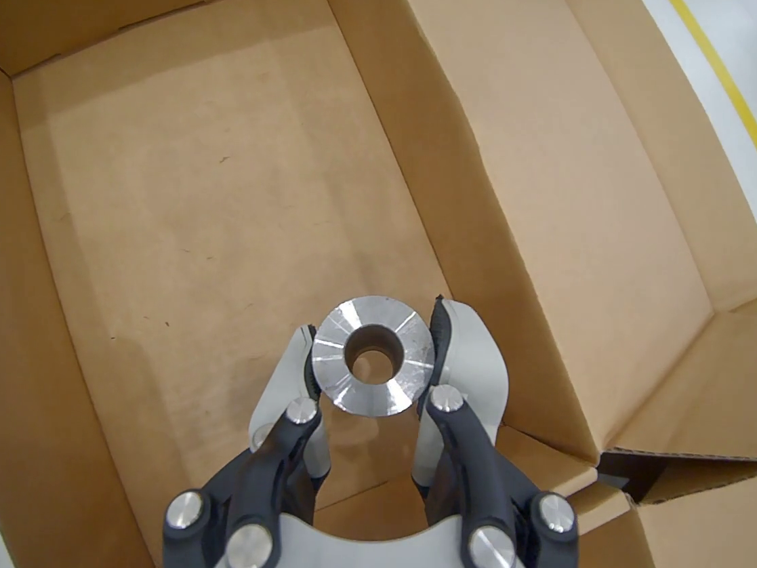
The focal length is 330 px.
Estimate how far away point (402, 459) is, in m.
0.177
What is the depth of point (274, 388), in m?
0.100
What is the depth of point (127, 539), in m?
0.150
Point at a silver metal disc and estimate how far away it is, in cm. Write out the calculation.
Position in the image: (383, 324)
Opposite edges: (372, 296), (372, 416)
Span in pixels = 416 - 296 = 120 px
Real span ~ 4.0 cm
Distance = focal length * real span / span in pixels = 330 * 4.0 / 120 = 11.0 cm
